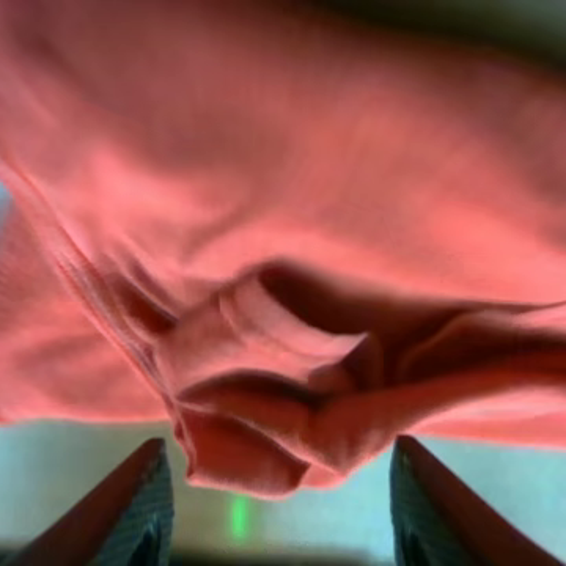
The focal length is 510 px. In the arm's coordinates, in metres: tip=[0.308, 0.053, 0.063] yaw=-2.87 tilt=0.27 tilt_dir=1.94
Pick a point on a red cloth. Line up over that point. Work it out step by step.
Red cloth: at (362, 238)
Spot straight below the gripper: (276, 274)
Error right in the picture: about 0.022 m
Error up in the picture: about 0.012 m
Picture right, in the arm's axes = (cos(yaw), sin(yaw)) = (cos(-2.87), sin(-2.87)) = (-0.963, -0.268)
Picture up, in the arm's axes = (-sin(yaw), cos(yaw)) = (0.268, -0.963)
Move = error right * picture right + error up * picture up = 0.022 * (-0.963, -0.268) + 0.012 * (0.268, -0.963) = (-0.018, -0.017) m
New position = tip + move = (0.308, 0.053) + (-0.018, -0.017) = (0.290, 0.036) m
Length of the move = sqrt((-0.018)^2 + (-0.017)^2) = 0.025 m
Lined up before the move (within 0.02 m)? 0.025 >= 0.02, so no
